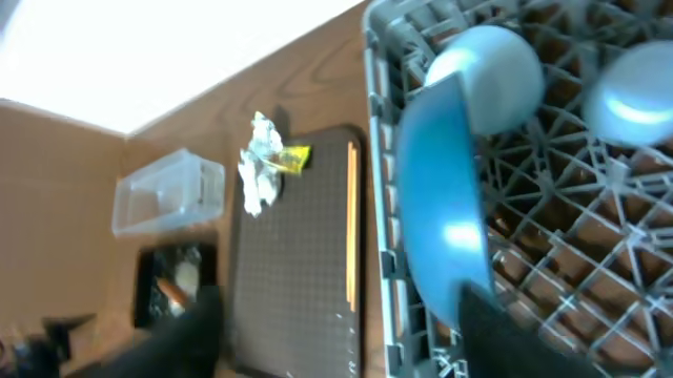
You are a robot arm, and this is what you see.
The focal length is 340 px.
depth order the point at (355, 250) vs the point at (596, 295) - farther: point at (355, 250)
the point at (36, 60) vs the point at (659, 125) nearer camera: point at (659, 125)
true distance the point at (659, 125) to the point at (36, 60) (m): 1.036
the point at (393, 299) z-depth (m): 0.363
which farther the point at (498, 337) vs the point at (162, 15): point at (162, 15)
